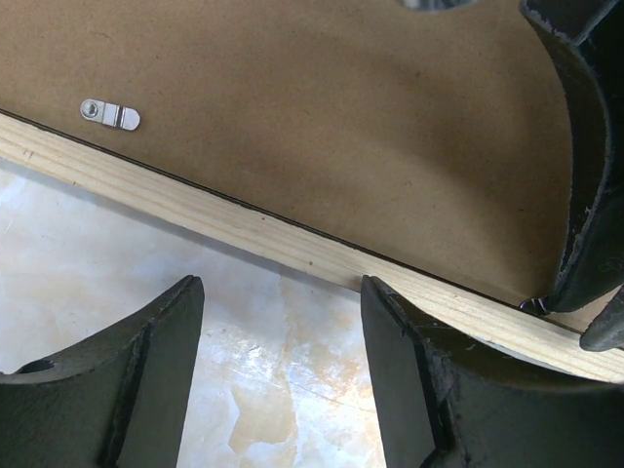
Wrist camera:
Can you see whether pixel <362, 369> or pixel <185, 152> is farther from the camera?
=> Pixel <362, 369> lies farther out.
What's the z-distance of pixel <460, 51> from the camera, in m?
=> I'd estimate 0.152 meters.
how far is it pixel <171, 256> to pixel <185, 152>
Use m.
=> About 0.044 meters apart.
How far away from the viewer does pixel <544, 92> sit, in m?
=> The camera is 0.156 meters from pixel <544, 92>.
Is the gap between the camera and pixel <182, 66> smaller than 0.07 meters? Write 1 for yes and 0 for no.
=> 0
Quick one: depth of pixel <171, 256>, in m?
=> I'd say 0.168 meters.
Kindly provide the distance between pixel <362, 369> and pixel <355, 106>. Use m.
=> Just about 0.107 meters.
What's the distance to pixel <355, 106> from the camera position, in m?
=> Looks like 0.153 meters.
